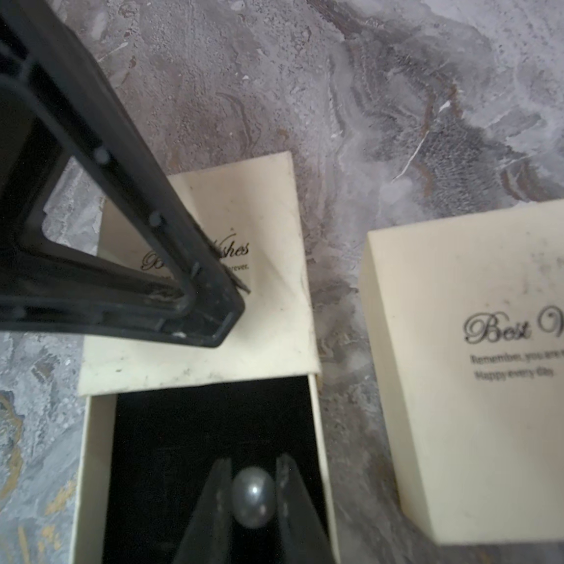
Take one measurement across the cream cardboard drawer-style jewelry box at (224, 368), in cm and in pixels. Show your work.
True span ≈ 7.6 cm
Edges: (79, 382), (318, 359)
Span in pixels = √((318 − 79)² + (382 − 359)²) = 240 px
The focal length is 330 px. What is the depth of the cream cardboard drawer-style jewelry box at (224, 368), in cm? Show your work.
Distance from the camera = focal length × true span ÷ span in pixels = 330 × 7.6 ÷ 240 = 10.4 cm
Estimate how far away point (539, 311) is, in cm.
8.8
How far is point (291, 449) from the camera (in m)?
0.098
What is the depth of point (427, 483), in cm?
7.8
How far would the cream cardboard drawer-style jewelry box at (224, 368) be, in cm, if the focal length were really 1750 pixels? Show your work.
Distance from the camera = focal length × true span ÷ span in pixels = 1750 × 7.6 ÷ 240 = 55.4 cm
